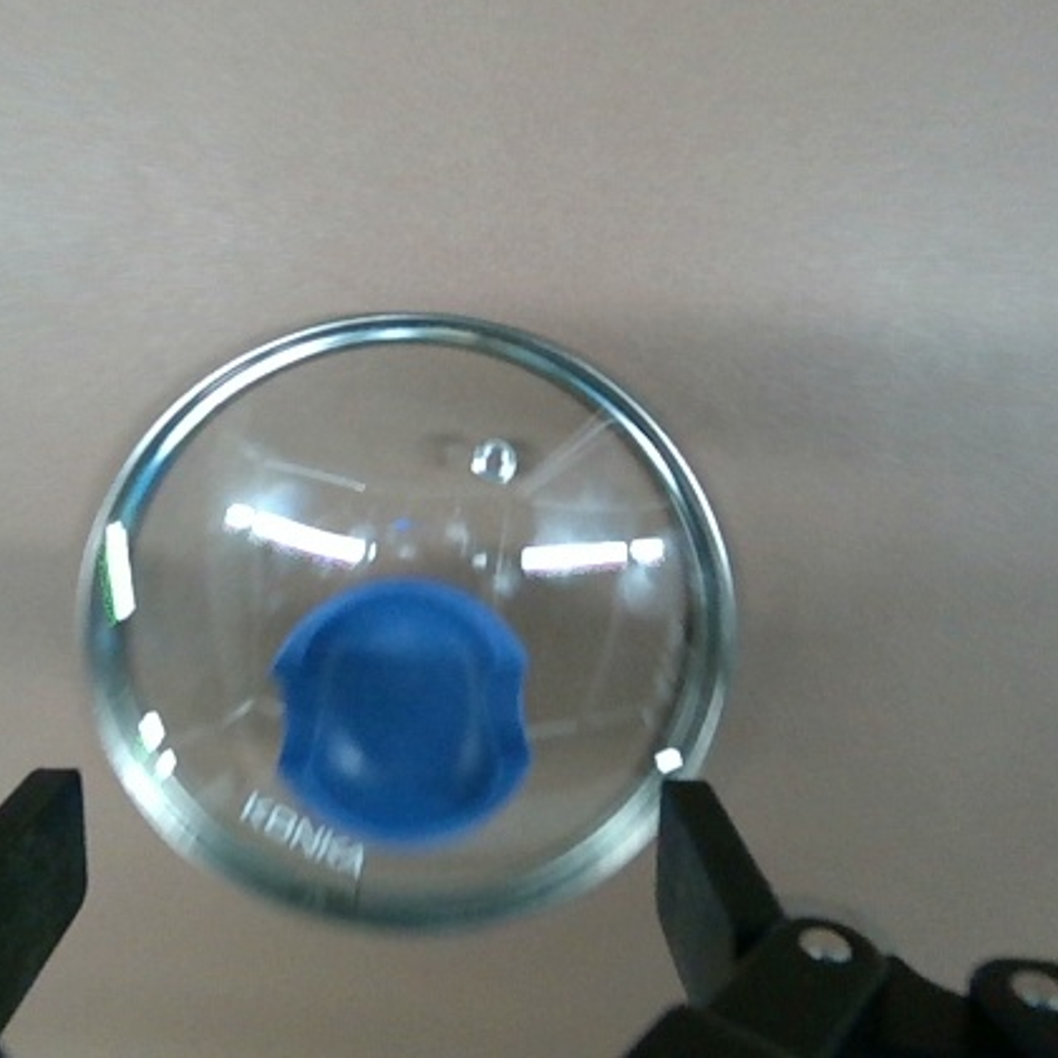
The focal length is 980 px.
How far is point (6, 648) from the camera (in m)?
0.266
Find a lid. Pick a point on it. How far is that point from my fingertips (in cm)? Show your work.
Where the fingertips would meet: pixel (372, 833), depth ≈ 16.4 cm
Lid: pixel (411, 590), depth ≈ 21.2 cm
Ahead = object depth - fingertip depth = 21.2 - 16.4 = 4.8 cm
Right of the fingertips ≈ 0.6 cm
Down from the fingertips ≈ -3.5 cm
Distance = √(ahead² + right² + down²) = √(4.8² + 0.6² + (-3.5)²) = 6.0 cm
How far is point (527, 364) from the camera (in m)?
0.253
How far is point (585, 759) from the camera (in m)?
0.273
